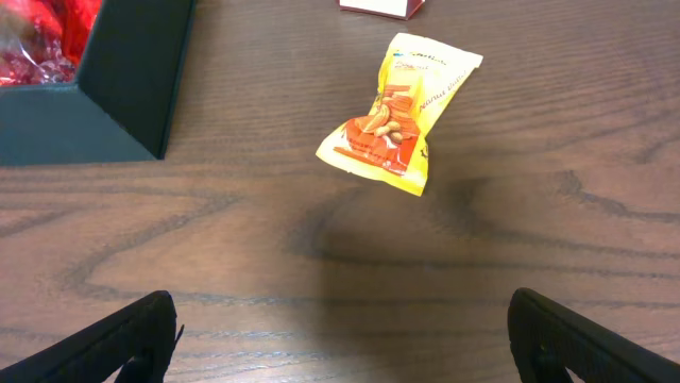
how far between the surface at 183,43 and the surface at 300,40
Close to 9.4 cm.
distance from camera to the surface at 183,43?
Its depth is about 27.5 cm.
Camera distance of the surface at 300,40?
27.3 cm.
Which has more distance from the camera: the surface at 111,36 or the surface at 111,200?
The surface at 111,200, I'd say.
